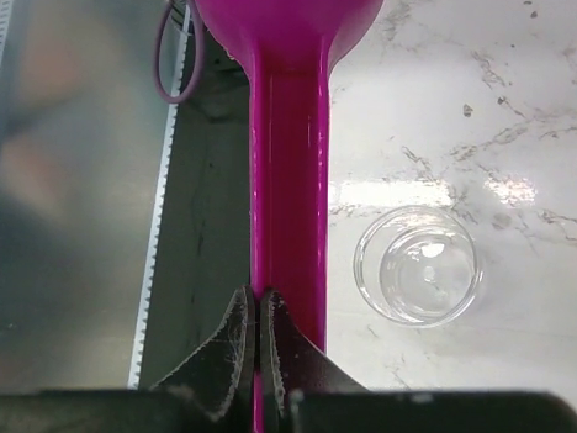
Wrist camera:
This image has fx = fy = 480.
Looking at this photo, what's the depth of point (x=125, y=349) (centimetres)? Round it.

49

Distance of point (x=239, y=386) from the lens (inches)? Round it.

3

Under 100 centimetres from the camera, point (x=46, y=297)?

Yes

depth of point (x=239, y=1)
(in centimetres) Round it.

12

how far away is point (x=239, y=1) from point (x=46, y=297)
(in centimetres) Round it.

54

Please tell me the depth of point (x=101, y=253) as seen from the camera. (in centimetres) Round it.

54

